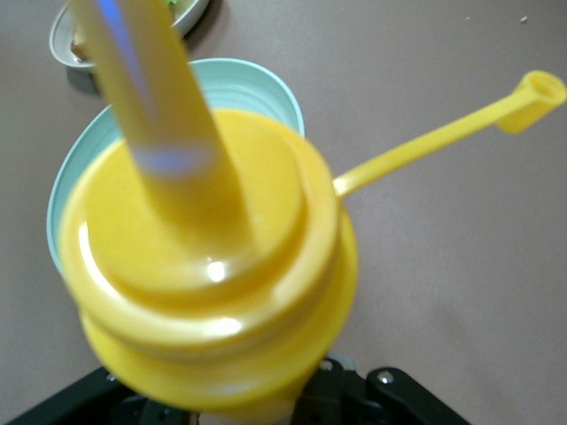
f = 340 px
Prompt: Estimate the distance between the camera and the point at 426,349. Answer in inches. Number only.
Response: 6.6

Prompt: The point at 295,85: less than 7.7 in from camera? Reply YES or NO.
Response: NO

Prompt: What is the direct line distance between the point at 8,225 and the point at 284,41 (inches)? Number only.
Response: 11.5

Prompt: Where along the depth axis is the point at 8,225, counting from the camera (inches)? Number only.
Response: 11.7

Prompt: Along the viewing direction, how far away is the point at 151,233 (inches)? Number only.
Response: 2.5

